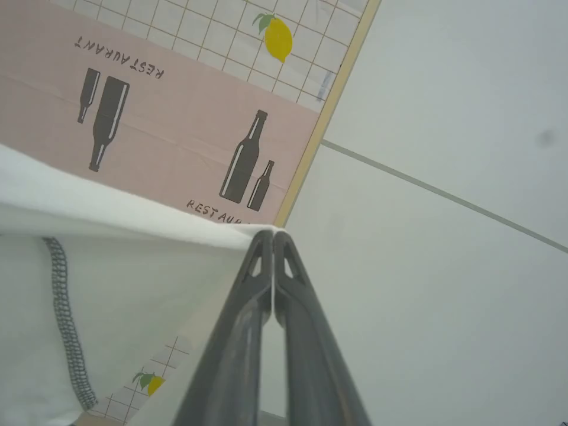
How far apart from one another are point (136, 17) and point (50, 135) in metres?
0.279

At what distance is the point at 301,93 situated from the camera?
0.565 meters

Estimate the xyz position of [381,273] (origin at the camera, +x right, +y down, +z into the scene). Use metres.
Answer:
(0.244, 0.151, 0.747)

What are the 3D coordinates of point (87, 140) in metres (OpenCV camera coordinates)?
(-0.382, -0.141, 0.535)

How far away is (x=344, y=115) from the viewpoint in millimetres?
659

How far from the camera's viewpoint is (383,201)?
0.712 m

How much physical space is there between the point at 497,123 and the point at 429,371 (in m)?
0.642

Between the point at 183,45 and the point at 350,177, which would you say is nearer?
the point at 183,45

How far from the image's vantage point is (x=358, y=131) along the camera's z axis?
26.42 inches

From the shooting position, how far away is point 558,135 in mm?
722

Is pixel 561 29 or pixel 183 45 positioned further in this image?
pixel 561 29

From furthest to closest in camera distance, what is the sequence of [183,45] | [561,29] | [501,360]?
1. [501,360]
2. [561,29]
3. [183,45]

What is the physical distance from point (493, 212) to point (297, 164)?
51.6 centimetres

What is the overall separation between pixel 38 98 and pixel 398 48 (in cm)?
74.3

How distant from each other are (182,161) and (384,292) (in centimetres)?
57.8

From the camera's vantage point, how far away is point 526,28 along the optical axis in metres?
0.664

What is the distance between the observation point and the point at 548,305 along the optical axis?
817 mm

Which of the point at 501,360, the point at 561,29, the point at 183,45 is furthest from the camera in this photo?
the point at 501,360

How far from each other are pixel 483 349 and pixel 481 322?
0.080m

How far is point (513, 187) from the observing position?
2.410 feet

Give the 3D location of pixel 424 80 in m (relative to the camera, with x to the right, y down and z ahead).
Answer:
(0.312, -0.294, 0.664)

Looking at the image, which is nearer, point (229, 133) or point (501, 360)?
point (229, 133)

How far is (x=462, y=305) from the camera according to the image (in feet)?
2.583
